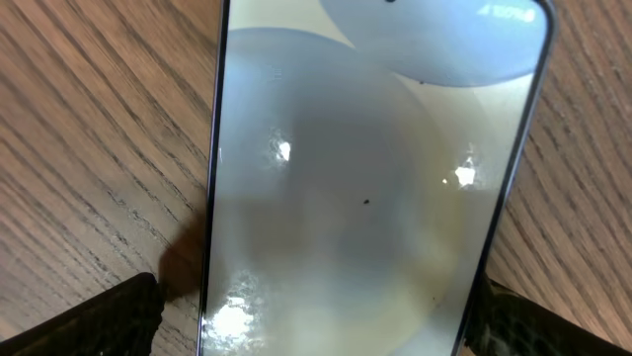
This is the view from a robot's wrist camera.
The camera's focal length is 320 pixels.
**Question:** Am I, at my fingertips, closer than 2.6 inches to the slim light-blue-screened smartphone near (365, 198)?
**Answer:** Yes.

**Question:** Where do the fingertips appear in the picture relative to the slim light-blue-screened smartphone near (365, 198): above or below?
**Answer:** Below.

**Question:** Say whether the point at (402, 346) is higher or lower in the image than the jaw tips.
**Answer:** Lower.

